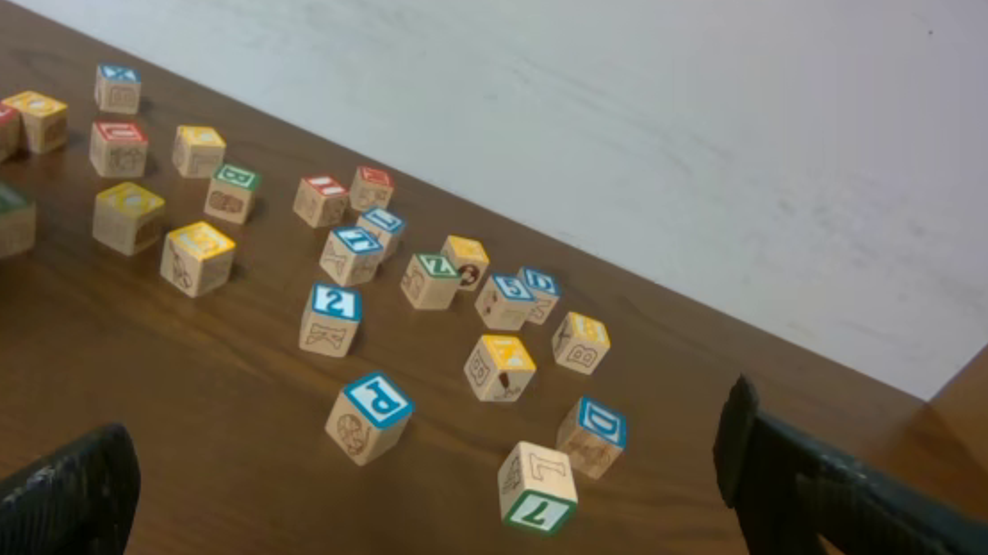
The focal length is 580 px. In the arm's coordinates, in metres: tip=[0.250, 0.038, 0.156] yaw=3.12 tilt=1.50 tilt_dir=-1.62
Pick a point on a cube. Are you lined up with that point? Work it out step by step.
Cube: at (373, 411)
Spot straight below the gripper: below the image
Error right in the image ≈ 0.022 m
Error up in the image ≈ 0.150 m
Image right, in the arm's axes = (cos(yaw), sin(yaw)) = (cos(3.12), sin(3.12)) = (-1.000, 0.022)
Image up, in the arm's axes = (-sin(yaw), cos(yaw)) = (-0.022, -1.000)
Move = error right * image right + error up * image up = 0.022 * (-1.000, 0.022) + 0.150 * (-0.022, -1.000) = (-0.025, -0.150) m
Target = tip + move = (0.250, 0.038) + (-0.025, -0.150) = (0.225, -0.112) m
Distance to move = sqrt((-0.025)^2 + (-0.150)^2) = 0.152 m
Lined up (within 0.02 m)? 0.152 >= 0.02, so no
